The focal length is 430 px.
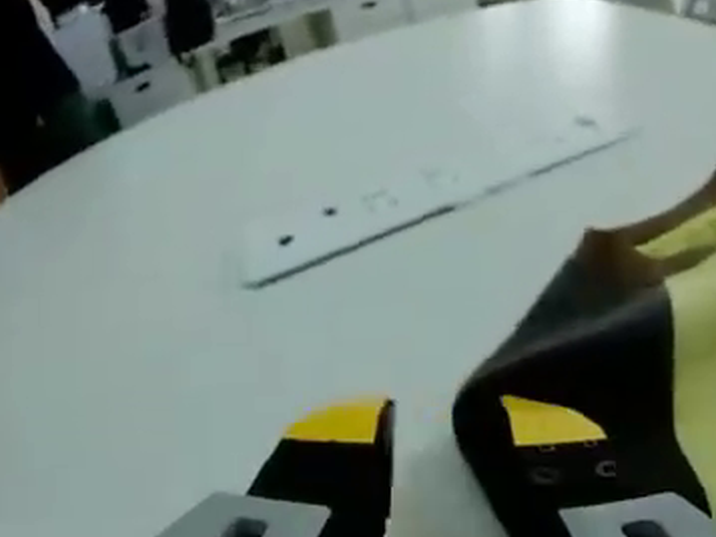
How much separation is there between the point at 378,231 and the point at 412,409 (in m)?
0.116

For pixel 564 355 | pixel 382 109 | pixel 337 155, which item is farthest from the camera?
pixel 382 109

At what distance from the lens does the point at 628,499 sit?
2.33 inches

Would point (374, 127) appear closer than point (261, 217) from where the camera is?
No

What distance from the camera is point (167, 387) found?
197 millimetres

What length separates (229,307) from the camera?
9.04 inches

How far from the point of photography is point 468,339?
170mm

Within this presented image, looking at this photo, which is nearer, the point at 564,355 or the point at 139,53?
the point at 564,355

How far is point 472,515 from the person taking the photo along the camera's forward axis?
11.7cm

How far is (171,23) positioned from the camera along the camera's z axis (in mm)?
1605

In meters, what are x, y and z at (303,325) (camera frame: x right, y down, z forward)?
(-0.027, 0.028, 0.204)

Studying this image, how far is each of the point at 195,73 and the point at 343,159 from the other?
1.929 m

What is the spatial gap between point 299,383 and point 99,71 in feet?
6.980

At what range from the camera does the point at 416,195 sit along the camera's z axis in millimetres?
261

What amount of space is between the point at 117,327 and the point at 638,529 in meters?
0.282

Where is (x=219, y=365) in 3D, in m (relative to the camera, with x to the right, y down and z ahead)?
(-0.069, 0.048, 0.199)

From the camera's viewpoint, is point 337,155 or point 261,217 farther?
point 337,155

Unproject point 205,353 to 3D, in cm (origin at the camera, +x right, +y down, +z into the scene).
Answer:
(-8.0, 4.5, 20.8)

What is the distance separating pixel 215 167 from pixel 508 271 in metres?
0.310

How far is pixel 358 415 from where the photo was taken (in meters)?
0.105

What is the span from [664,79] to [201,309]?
0.446 m

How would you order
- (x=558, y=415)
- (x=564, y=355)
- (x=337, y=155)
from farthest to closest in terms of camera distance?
(x=337, y=155), (x=564, y=355), (x=558, y=415)

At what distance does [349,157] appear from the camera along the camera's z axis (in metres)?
0.327
